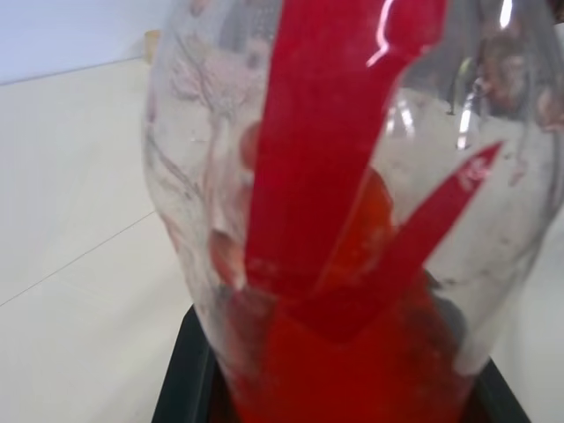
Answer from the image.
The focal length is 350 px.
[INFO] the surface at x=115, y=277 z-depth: 22.4 centimeters.
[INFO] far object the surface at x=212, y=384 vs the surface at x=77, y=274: The surface at x=77, y=274.
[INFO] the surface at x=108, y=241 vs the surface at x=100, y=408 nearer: The surface at x=100, y=408.
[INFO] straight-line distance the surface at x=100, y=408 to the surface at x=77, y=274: 9.3 centimeters.
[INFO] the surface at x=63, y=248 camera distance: 24.0 centimeters.
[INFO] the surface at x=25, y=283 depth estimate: 21.4 centimeters.
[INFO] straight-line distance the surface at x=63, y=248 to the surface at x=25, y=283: 3.3 centimeters.
